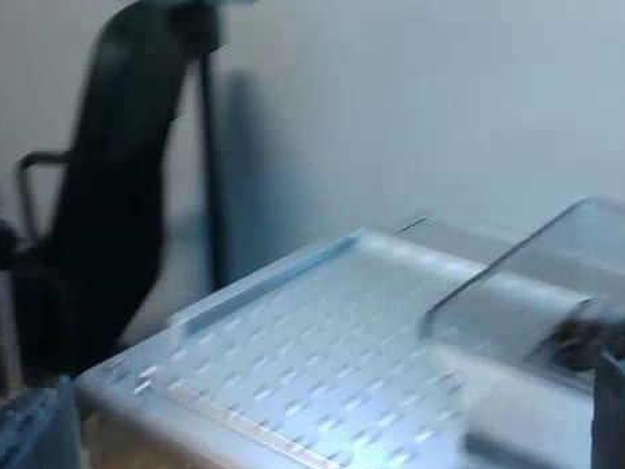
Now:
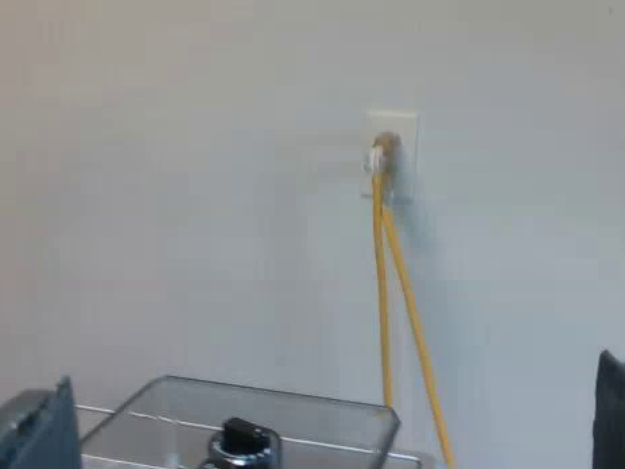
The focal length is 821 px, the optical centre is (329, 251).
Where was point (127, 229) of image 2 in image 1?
[481, 70]
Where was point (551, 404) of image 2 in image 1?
out of view
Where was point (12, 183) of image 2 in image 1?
[373, 18]
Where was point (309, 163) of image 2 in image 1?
out of view
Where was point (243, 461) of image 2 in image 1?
out of view
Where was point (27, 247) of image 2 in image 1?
[381, 84]
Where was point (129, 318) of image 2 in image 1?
[473, 163]
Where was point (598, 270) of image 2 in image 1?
out of view
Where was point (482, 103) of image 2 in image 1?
out of view
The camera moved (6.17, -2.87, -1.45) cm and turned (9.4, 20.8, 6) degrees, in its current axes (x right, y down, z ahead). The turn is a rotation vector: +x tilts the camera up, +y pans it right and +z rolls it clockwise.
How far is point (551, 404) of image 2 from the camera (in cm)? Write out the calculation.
Match in image 1: out of view, so can't triangulate
Depth by eye ~ 115.1 cm
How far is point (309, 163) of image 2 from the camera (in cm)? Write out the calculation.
Match in image 1: out of view, so can't triangulate
Depth by eye ~ 115.3 cm
